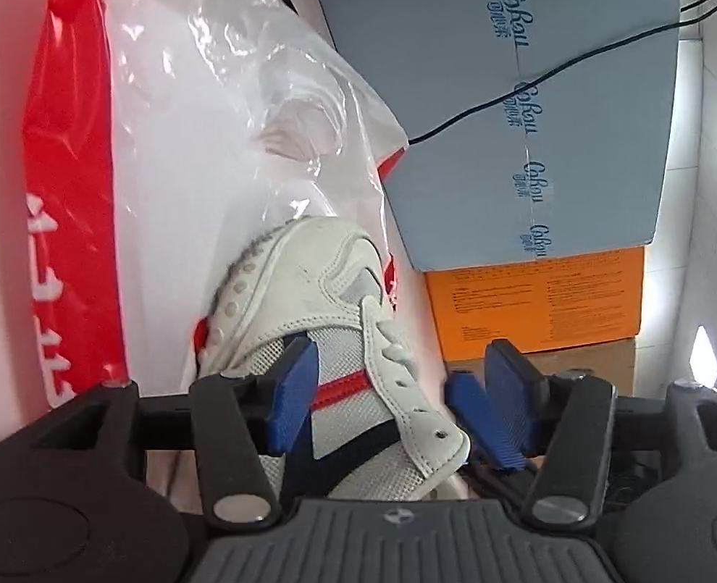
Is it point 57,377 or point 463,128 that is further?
point 463,128

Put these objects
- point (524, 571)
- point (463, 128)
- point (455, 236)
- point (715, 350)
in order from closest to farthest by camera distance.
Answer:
point (524, 571) < point (463, 128) < point (455, 236) < point (715, 350)

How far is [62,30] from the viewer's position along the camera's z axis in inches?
4.31

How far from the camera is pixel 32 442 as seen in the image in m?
0.07

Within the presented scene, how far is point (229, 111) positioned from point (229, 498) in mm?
162

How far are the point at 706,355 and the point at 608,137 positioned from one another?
480.3 cm

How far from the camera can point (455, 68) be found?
1.302 feet

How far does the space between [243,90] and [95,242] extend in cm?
10.6

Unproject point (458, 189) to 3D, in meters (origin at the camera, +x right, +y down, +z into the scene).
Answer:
(0.096, -0.097, 0.506)

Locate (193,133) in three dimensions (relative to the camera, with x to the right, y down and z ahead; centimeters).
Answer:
(-5.6, -5.2, 17.2)

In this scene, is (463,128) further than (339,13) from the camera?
Yes

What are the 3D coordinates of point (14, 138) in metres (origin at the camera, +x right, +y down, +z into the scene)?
(-0.087, -0.035, 0.112)

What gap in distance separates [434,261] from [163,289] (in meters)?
0.47

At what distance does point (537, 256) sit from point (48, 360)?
1.771 ft

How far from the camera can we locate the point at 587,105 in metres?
0.41

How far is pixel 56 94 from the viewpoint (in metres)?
0.11

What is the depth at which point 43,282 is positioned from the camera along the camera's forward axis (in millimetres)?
111

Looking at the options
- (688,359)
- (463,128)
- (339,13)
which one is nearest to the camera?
(339,13)

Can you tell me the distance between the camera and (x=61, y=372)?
11.3 cm

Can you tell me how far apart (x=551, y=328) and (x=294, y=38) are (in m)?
0.60

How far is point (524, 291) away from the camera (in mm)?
687

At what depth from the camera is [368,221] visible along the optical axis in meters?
0.35

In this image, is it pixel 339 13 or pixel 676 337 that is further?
pixel 676 337
